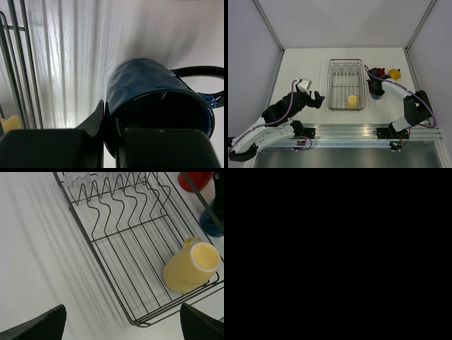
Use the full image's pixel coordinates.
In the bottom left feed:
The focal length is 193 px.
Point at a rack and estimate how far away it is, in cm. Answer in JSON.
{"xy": [92, 240], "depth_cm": 43.7}
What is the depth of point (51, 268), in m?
0.402
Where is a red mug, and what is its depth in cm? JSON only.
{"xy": [198, 175], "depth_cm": 48.1}
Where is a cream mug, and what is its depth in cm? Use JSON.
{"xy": [190, 266], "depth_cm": 32.5}
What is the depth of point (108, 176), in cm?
46.3
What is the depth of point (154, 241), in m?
0.465
